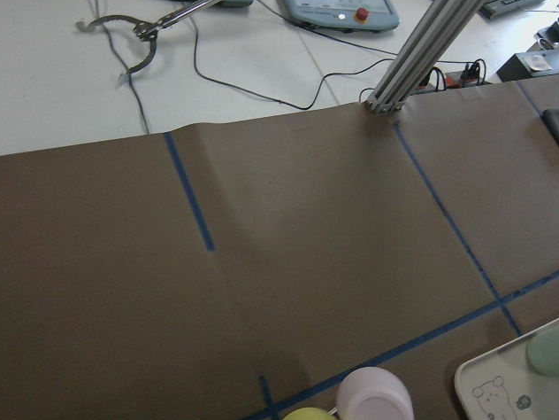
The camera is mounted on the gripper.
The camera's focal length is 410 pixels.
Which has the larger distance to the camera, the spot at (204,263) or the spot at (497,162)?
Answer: The spot at (497,162) is further away.
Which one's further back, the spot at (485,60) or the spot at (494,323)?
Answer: The spot at (485,60) is deeper.
